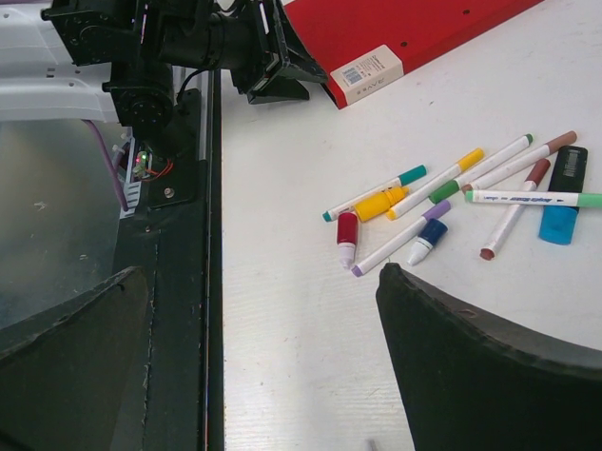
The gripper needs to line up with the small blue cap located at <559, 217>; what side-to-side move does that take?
Right by 27.2cm.
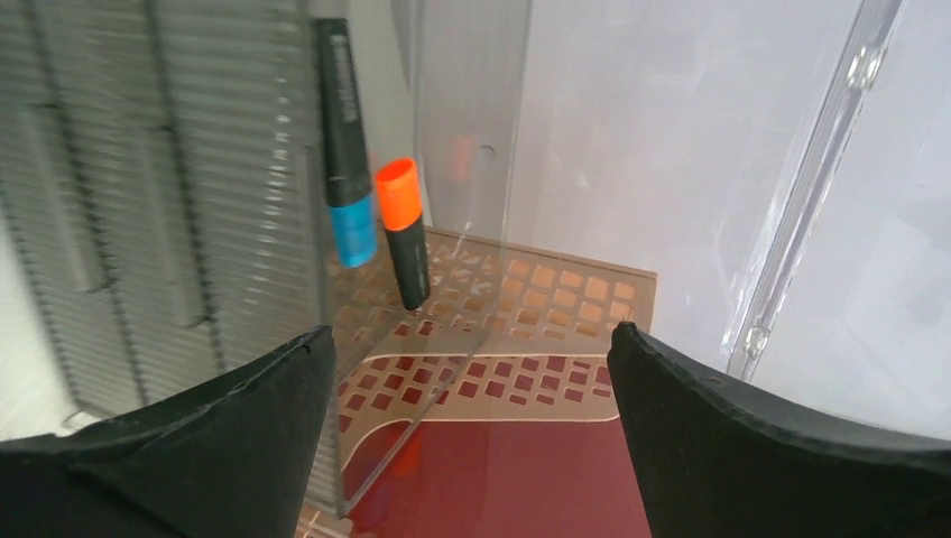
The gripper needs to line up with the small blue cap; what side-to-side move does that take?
Left by 5.5cm.
